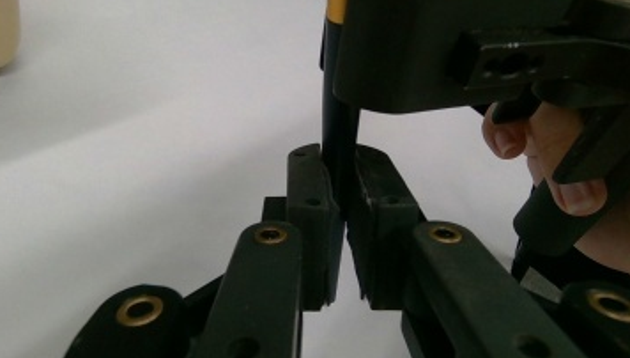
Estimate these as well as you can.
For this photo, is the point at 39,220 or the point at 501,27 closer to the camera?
It looks like the point at 501,27 is nearer.

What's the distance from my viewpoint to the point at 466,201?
It's roughly 318 mm from the lens.

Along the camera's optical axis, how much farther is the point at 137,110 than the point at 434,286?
The point at 137,110 is farther by 156 mm.

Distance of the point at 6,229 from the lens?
151 mm.

